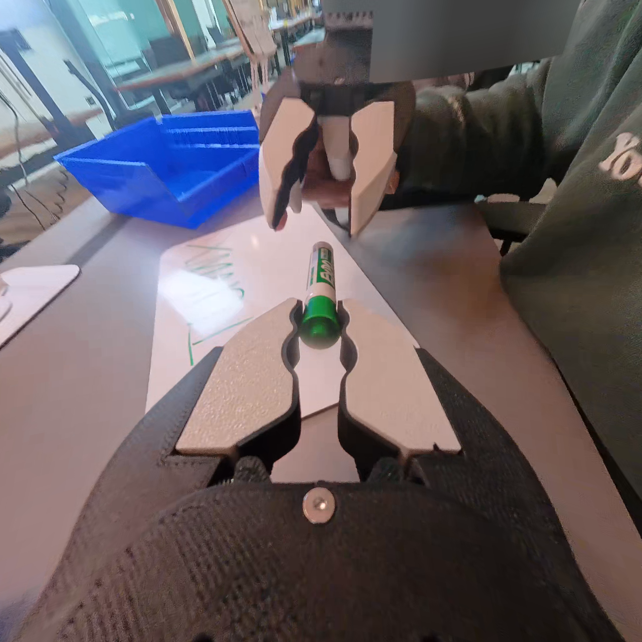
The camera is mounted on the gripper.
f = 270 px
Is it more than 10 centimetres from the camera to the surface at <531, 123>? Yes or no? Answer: Yes.
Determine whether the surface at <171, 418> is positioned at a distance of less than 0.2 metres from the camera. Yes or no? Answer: Yes.
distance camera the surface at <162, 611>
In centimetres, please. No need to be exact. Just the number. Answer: 4
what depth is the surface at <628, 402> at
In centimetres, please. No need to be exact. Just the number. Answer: 14
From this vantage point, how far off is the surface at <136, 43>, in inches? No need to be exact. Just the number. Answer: 175
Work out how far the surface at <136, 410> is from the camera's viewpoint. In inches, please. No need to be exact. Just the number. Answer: 9
